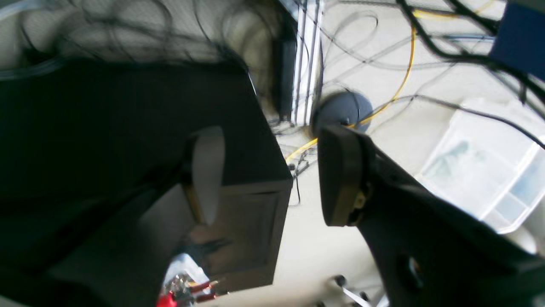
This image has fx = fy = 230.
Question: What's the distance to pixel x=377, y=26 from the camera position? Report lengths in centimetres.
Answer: 64.1 centimetres

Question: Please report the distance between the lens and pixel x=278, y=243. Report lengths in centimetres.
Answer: 30.4 centimetres

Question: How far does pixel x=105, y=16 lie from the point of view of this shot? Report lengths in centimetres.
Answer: 50.9 centimetres

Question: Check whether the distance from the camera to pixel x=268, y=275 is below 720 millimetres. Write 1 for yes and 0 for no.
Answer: 1

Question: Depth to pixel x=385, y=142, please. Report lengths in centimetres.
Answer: 87.5 centimetres

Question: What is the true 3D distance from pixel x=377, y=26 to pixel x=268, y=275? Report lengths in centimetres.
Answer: 68.1 centimetres

